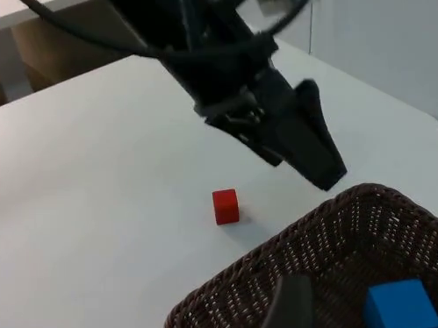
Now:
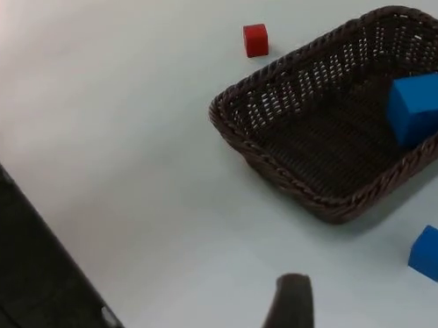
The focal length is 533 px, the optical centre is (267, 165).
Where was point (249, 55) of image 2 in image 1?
[219, 223]
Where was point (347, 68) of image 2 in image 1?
[321, 252]
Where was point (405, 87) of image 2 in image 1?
[382, 297]
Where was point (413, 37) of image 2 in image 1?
[391, 218]
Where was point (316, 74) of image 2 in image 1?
[287, 264]
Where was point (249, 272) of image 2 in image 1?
out of view
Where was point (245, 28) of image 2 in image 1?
[215, 195]
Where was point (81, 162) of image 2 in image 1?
out of view
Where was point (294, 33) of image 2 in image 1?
[268, 193]
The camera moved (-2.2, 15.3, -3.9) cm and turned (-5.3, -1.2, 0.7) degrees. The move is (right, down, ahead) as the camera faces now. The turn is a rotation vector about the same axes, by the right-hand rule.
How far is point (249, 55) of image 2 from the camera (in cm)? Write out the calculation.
Match in image 1: (219, 223)
Lens distortion: small
Without the rotation = (219, 223) rotated by (5.3, 1.2, -0.7) degrees = (231, 174)
Parallax in y = 174 - 55 = 119 px
Pixels from centre = 174 - 165 = 9 px
Depth = (focal length * move down - pixels from centre * move ahead) / parallax = (533 * 15.3 - 9 * (-3.9)) / 119 = (8154.9 - (-35.1)) / 119 = 8190 / 119 = 68.8 cm
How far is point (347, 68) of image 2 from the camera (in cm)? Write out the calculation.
Match in image 1: (321, 252)
Lens distortion: small
Without the rotation = (321, 252) rotated by (5.3, 1.2, -0.7) degrees = (332, 201)
Parallax in y = 201 - 68 = 133 px
Pixels from centre = 201 - 165 = 36 px
Depth = (focal length * move down - pixels from centre * move ahead) / parallax = (533 * 15.3 - 36 * (-3.9)) / 133 = (8154.9 - (-140.4)) / 133 = 8295.3 / 133 = 62.4 cm
